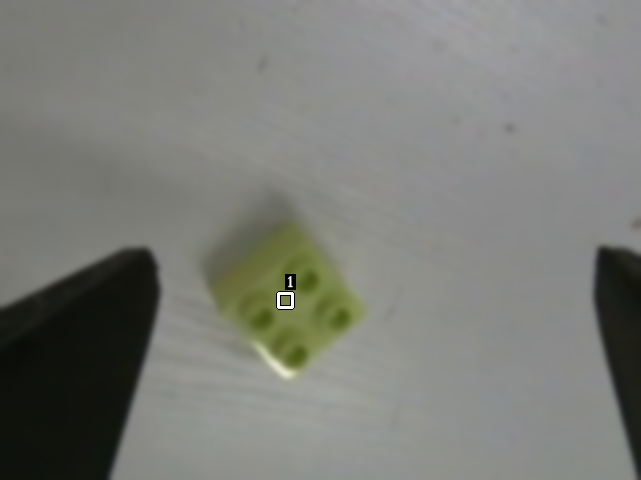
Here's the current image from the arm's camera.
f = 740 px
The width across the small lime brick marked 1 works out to 3.1cm.
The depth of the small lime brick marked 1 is 20.7cm.
